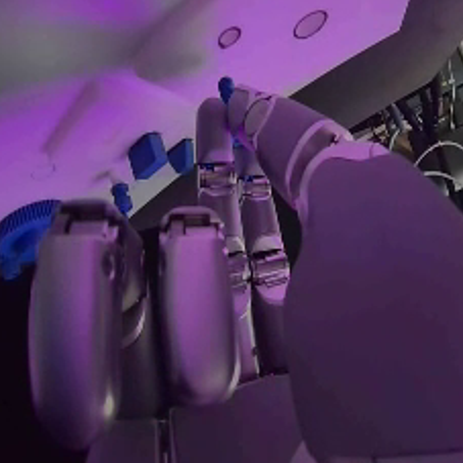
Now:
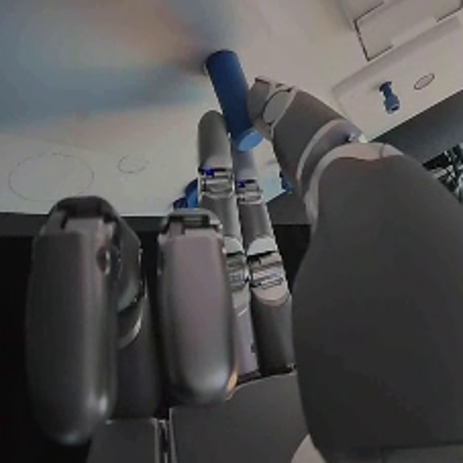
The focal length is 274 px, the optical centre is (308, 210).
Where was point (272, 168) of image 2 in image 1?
[110, 181]
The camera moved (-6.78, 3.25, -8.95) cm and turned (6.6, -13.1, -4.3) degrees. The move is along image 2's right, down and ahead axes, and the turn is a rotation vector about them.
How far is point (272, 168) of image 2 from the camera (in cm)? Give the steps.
In image 1: (110, 181)
Lens distortion: too large to triangulate
Estimated depth ≈ 30.1 cm
